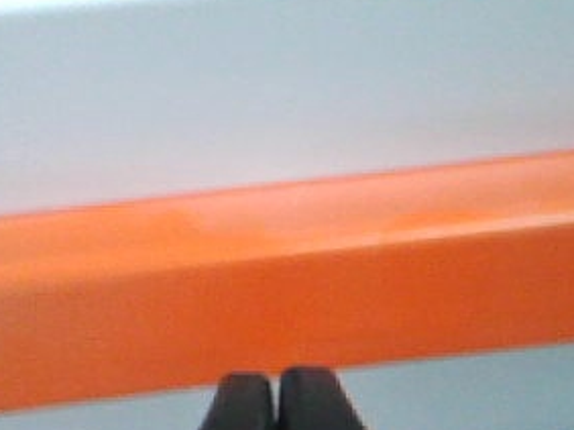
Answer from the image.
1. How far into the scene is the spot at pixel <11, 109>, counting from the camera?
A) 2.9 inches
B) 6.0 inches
B
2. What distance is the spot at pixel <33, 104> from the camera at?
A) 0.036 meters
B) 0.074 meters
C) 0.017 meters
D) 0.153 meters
D
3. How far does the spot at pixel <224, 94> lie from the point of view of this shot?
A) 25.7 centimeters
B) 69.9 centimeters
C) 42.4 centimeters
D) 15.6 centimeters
D
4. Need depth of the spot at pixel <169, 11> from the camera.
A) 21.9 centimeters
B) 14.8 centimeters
B
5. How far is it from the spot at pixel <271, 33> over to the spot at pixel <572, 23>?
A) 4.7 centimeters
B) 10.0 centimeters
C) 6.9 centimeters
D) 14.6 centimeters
A
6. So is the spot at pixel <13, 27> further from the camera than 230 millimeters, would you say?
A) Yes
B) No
B
